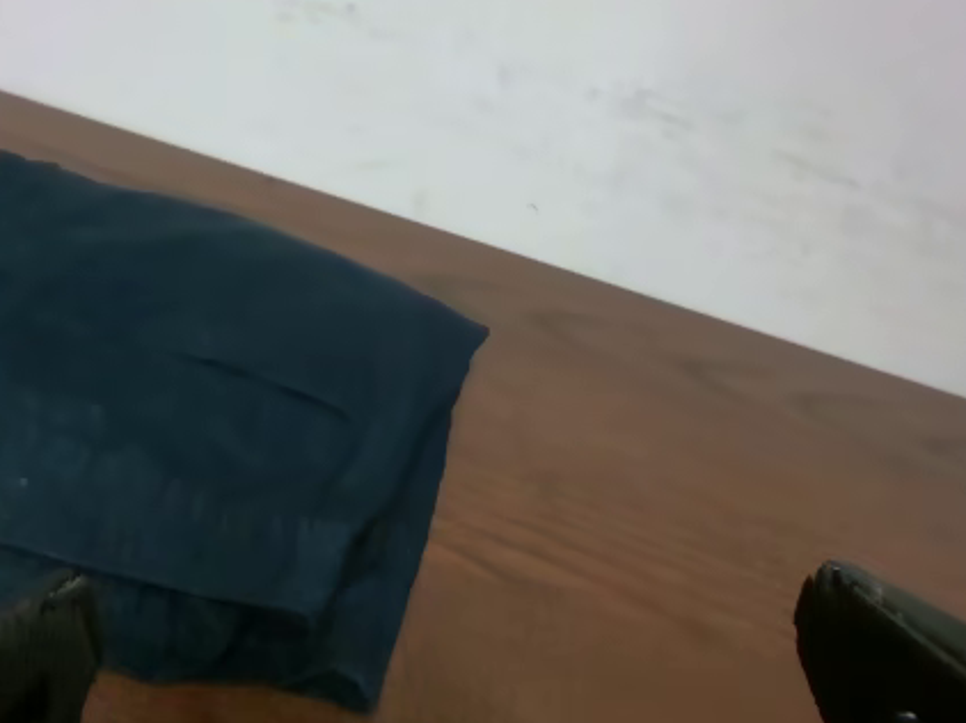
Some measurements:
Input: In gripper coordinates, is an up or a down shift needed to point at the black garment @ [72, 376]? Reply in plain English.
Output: It's down.
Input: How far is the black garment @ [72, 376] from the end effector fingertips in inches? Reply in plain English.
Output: I'd put it at 9.3 inches.
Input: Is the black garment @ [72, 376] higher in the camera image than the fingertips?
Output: Yes.
